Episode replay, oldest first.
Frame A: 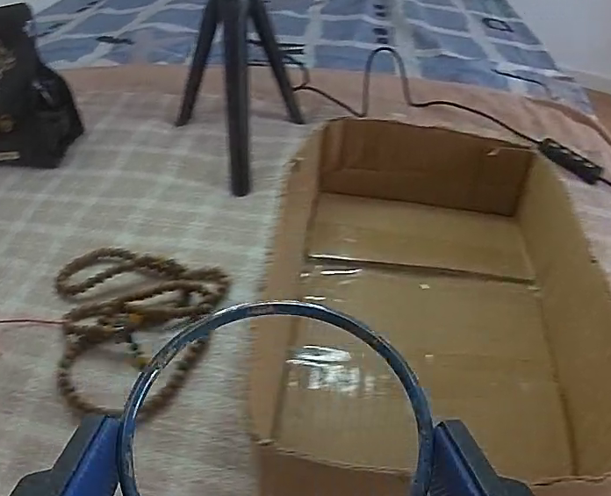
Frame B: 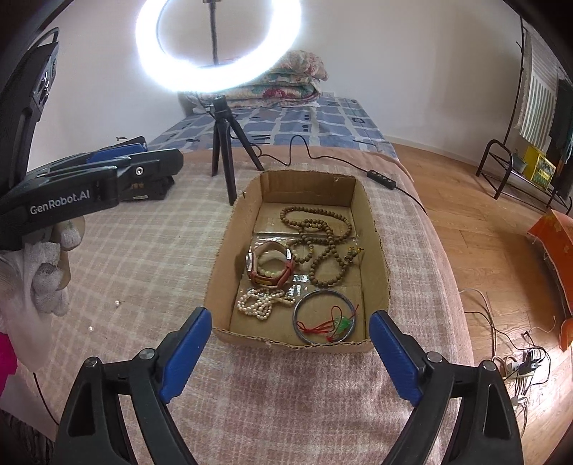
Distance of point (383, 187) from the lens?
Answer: Its depth is about 42.2cm.
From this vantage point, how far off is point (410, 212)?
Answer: I'd say 36.4cm.
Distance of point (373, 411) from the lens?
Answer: 16.6cm or so.
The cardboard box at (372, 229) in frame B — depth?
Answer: That's 25.9cm.
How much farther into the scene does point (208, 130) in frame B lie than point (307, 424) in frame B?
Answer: Point (208, 130) in frame B sits 57.8cm further back.
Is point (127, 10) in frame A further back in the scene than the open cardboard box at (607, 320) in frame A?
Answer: Yes
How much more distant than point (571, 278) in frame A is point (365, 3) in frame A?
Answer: Depth difference is 67.4cm.
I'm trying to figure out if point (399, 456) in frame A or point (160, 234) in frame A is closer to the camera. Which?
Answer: Closer: point (399, 456) in frame A
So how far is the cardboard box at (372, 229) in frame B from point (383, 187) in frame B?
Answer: Roughly 21.6cm in a straight line.
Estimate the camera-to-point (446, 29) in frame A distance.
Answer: Its depth is about 87.4cm.
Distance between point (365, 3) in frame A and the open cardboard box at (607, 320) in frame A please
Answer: Straight line: 88.2cm.
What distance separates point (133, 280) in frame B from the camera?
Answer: Point (133, 280) in frame B sits about 27.8cm away.
